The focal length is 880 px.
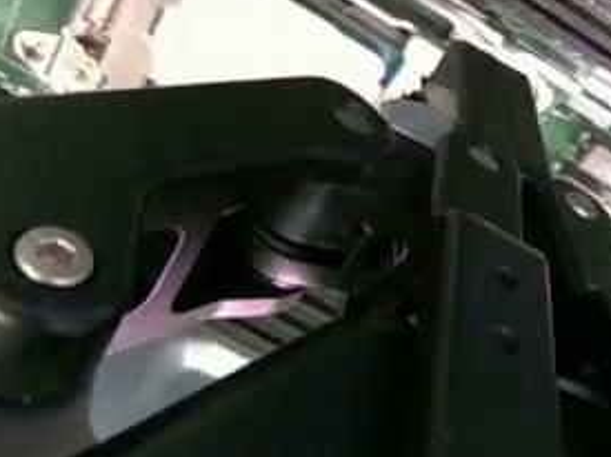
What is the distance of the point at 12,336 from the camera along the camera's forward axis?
73mm

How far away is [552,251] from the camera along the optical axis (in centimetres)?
11.4

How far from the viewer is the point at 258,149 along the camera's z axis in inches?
4.01

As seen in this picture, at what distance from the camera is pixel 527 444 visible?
0.07 meters

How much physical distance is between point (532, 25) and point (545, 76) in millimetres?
12

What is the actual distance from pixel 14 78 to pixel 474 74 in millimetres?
118

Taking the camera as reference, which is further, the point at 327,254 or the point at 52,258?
the point at 327,254

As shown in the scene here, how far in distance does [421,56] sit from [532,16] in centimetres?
2.3

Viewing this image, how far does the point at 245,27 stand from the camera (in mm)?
177

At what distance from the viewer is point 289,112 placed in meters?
0.11

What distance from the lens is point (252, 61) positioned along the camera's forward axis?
0.18 metres

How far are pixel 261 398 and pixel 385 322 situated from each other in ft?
0.06

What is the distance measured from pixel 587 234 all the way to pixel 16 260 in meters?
0.07

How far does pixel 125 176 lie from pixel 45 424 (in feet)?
0.08

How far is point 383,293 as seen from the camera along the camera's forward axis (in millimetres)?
104

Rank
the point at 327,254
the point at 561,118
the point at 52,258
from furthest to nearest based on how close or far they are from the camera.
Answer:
1. the point at 561,118
2. the point at 327,254
3. the point at 52,258

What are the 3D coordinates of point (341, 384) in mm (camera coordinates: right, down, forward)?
(3, 14, 82)

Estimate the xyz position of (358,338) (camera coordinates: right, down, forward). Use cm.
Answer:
(0.5, 1.1, 8.7)

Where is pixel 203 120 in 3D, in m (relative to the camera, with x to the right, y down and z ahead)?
(-0.011, -0.012, 0.101)

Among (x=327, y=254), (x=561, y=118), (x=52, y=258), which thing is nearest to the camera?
(x=52, y=258)

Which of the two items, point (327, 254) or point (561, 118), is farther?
point (561, 118)

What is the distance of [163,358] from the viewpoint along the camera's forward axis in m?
0.26
